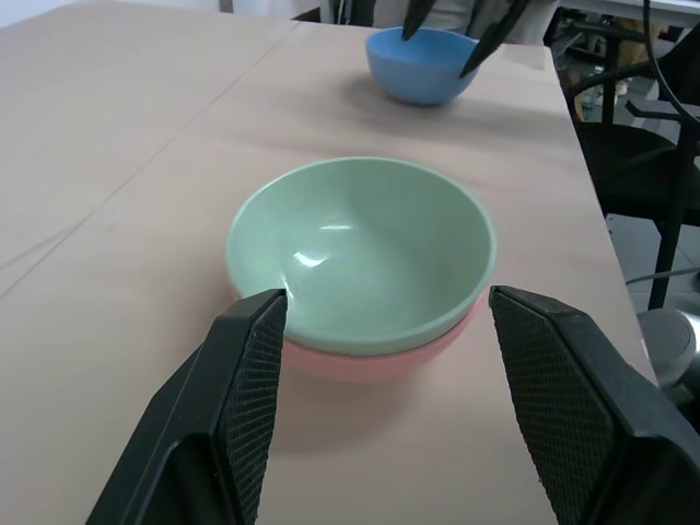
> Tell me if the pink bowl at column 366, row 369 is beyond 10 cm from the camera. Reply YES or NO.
YES
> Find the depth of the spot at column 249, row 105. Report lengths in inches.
17.8 in
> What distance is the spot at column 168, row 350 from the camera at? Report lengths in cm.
22.4 cm
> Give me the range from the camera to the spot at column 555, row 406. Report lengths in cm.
7.1 cm
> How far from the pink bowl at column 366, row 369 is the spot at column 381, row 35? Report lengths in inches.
17.4 in
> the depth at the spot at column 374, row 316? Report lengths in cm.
23.4 cm
